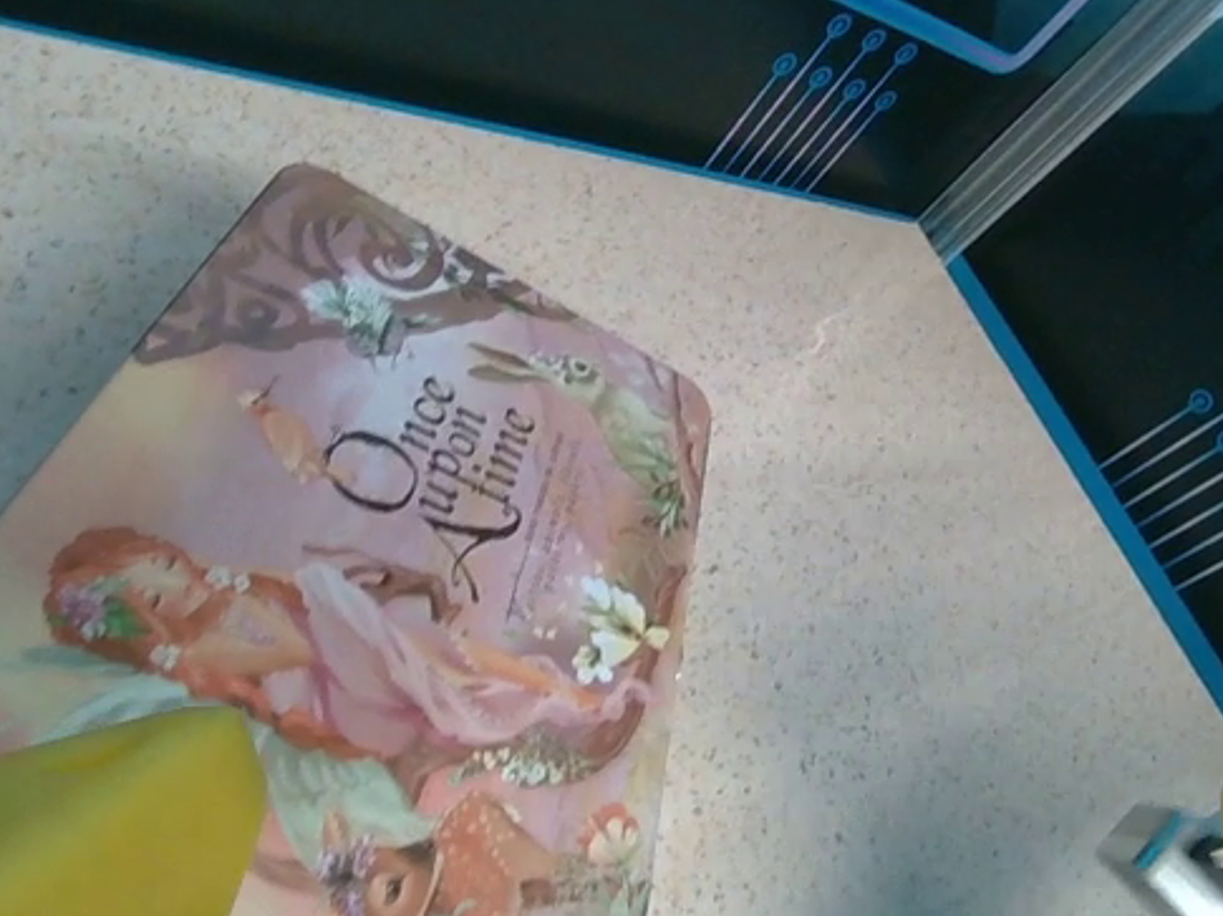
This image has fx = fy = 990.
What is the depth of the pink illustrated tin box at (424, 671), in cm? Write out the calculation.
Actual size ~ 18.5 cm
Edge pixels: (91, 405), (651, 852)
Apparent size = sqrt((651 - 91)**2 + (852 - 405)**2) = 717 px
Distance from the camera = focal length * actual size / apparent size = 990 * 18.5 / 717 = 25.5 cm
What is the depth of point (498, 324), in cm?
34.6
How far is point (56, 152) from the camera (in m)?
0.383
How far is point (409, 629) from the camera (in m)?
0.260
